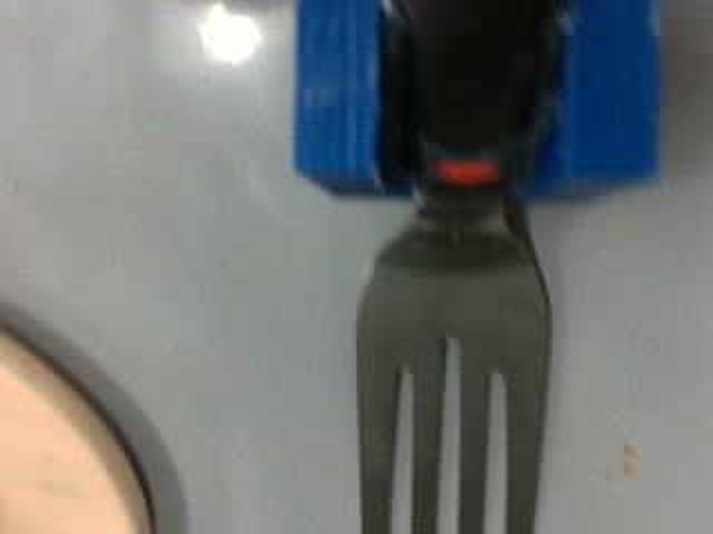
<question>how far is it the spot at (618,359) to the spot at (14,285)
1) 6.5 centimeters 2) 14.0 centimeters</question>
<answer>2)</answer>
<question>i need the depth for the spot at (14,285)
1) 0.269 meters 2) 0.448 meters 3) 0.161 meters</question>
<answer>3)</answer>
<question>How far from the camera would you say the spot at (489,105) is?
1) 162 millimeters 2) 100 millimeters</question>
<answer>2)</answer>
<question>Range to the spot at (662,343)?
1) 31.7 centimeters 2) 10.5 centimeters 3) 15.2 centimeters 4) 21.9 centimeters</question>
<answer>3)</answer>
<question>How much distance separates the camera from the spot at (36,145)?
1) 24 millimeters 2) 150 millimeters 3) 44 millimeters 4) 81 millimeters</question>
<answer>2)</answer>
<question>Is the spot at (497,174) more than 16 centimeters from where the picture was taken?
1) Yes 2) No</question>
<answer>2)</answer>
